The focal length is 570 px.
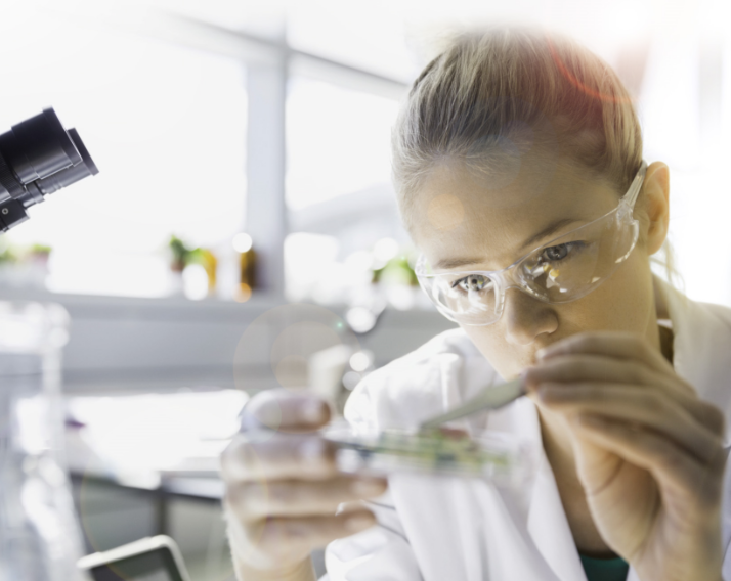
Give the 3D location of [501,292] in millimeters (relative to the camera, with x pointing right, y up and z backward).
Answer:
(65, -1, -276)

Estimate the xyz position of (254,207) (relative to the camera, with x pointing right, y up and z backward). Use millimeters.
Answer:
(-67, 50, -346)

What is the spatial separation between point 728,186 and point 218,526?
297 millimetres

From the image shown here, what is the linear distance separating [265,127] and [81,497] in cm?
29

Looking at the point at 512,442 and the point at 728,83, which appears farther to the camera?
the point at 728,83

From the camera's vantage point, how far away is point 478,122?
28cm

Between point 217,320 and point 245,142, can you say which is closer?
point 245,142

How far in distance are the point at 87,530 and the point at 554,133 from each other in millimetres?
358

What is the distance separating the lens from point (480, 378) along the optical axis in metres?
0.29

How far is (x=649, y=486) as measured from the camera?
23 centimetres

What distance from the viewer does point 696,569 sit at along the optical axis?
0.23m

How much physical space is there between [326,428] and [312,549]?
0.29 ft

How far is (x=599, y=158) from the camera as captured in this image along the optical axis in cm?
27

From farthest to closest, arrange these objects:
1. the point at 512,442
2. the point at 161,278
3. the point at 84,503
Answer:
the point at 161,278
the point at 84,503
the point at 512,442

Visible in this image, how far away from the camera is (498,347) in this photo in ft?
0.95

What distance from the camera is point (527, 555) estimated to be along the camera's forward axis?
32 centimetres

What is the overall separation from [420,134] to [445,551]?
273 millimetres

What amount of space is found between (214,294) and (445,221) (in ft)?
4.29

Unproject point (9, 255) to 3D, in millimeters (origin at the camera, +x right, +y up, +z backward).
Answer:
(-837, 83, -1327)

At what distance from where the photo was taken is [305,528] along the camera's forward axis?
0.79 feet

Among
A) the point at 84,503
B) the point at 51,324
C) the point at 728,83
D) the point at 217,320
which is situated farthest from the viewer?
the point at 217,320

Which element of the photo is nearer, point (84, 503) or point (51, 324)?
point (51, 324)

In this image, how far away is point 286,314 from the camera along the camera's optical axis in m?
0.32
